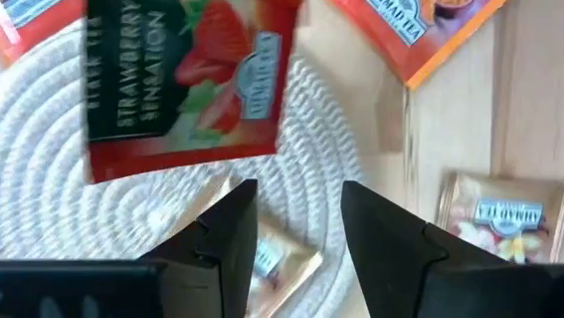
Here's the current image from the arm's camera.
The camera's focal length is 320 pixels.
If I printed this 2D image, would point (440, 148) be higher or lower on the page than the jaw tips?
Point (440, 148) is higher in the 2D image.
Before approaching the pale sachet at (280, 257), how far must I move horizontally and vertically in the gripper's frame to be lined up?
Shift 0.9 centimeters to the left and 4.8 centimeters down.
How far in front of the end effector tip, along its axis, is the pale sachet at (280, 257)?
2.8 centimeters in the pointing direction.
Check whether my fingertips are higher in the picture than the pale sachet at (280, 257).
Yes.
